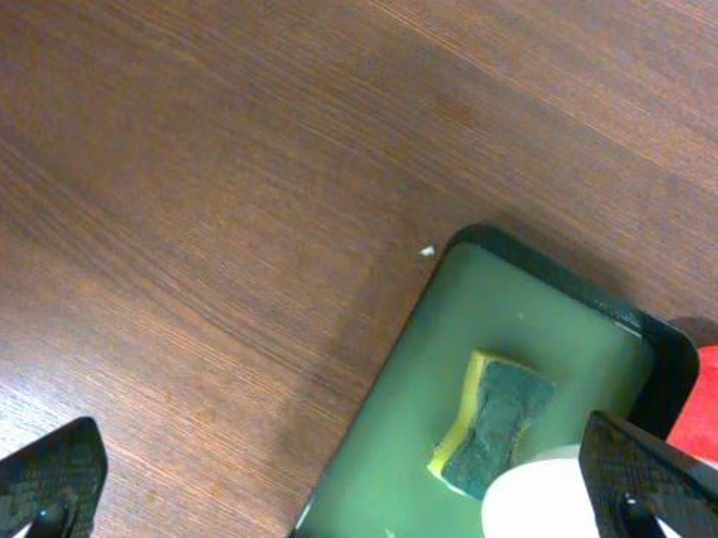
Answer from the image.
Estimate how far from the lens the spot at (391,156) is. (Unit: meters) about 0.364 m
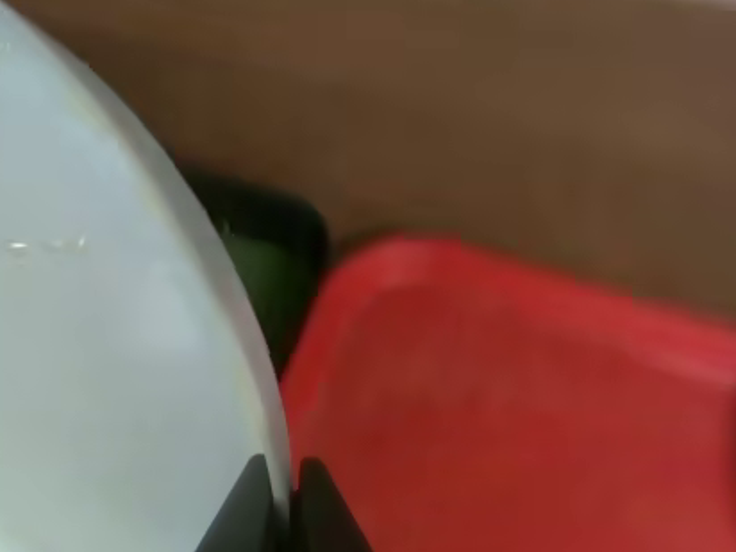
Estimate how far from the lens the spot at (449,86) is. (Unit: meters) about 0.355 m
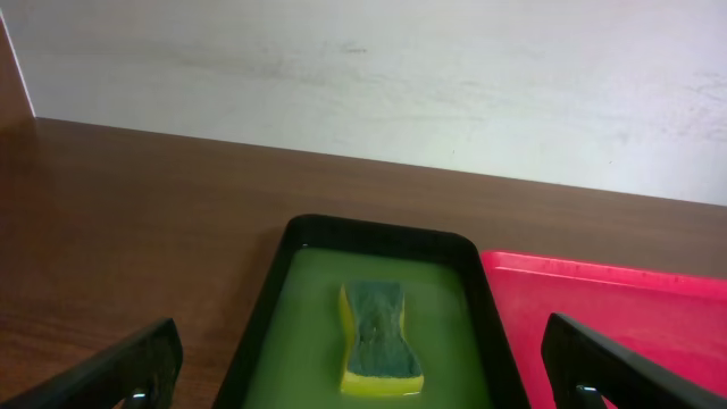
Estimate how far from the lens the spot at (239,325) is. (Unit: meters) about 0.296 m
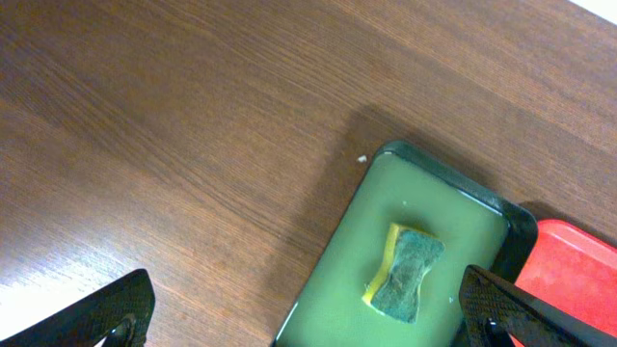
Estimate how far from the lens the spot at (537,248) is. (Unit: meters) about 0.353 m
